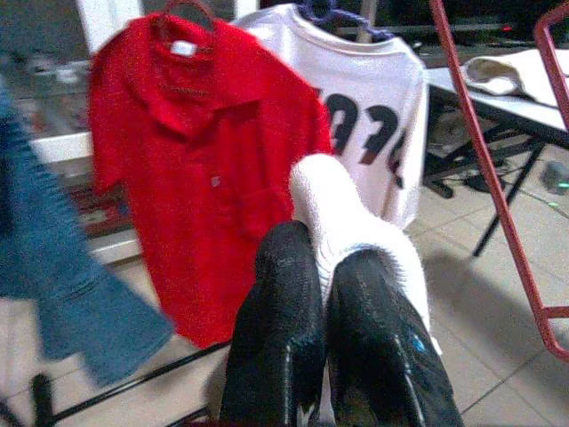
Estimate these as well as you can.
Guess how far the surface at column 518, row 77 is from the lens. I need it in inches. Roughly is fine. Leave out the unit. 25
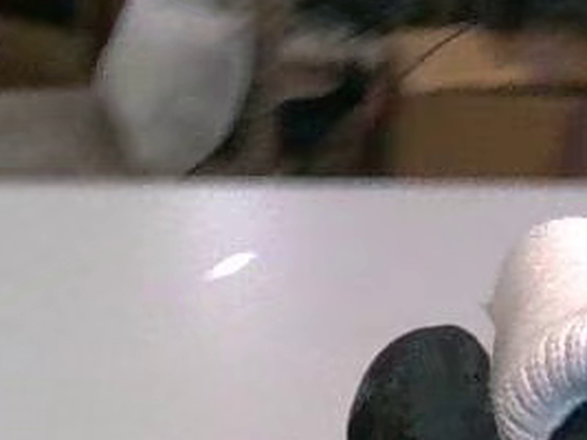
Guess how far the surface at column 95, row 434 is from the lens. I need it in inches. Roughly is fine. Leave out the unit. 15
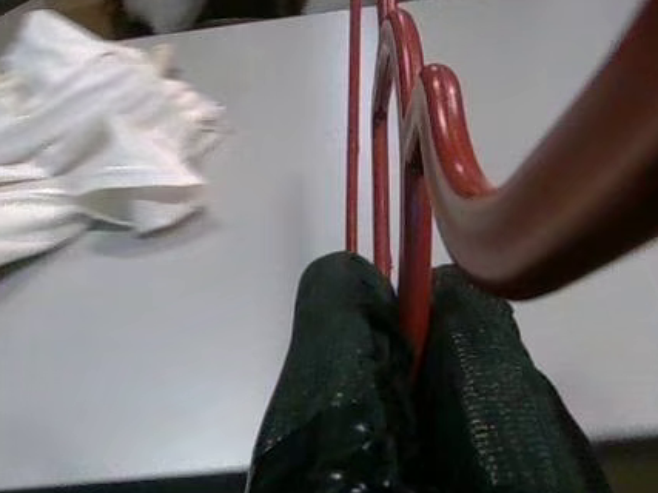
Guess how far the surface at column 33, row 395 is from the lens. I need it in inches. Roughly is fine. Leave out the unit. 11
